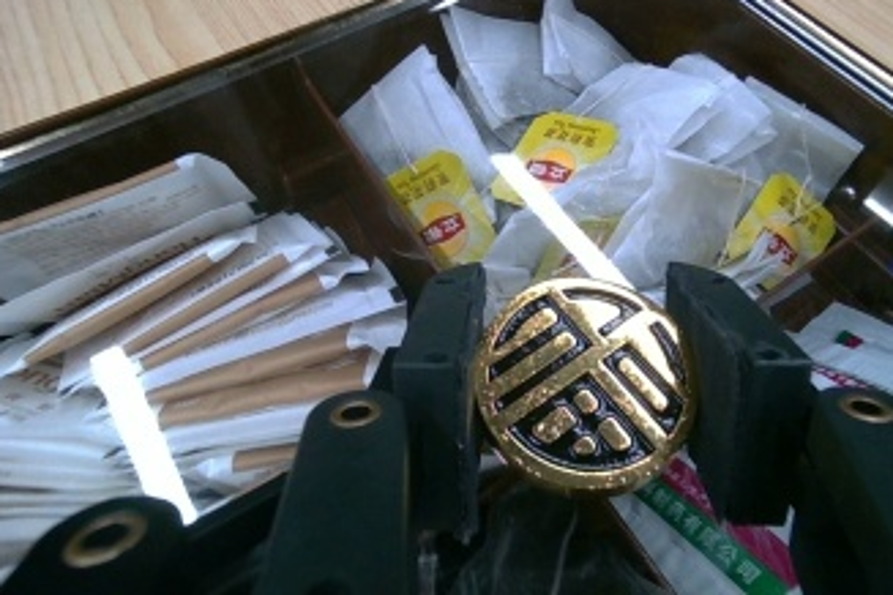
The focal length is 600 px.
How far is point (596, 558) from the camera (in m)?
0.104
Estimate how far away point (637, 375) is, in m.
0.078
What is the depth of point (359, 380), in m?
0.127
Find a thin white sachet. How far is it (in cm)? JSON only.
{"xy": [585, 53], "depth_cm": 18.9}
